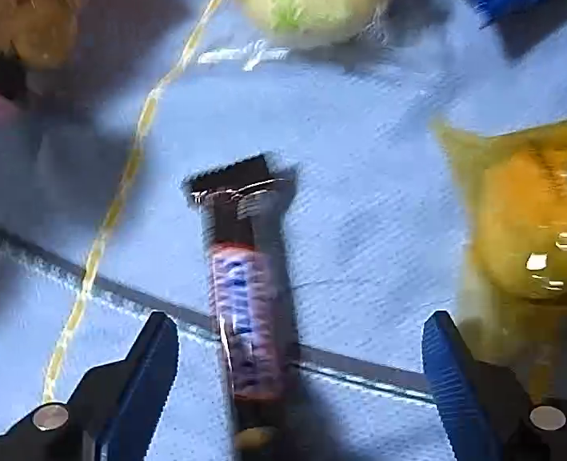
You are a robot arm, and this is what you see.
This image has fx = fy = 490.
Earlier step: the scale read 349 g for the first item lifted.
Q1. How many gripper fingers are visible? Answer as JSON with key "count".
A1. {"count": 2}

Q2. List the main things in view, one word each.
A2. Bar, bag, cloth, gripper

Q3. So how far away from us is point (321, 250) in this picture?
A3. 15.9 cm

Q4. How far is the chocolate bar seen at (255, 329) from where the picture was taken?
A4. 14.9 cm

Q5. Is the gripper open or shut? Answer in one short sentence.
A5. The gripper is open.

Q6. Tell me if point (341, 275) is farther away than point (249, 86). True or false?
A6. false

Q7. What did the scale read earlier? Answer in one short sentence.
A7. The scale read 349 g.

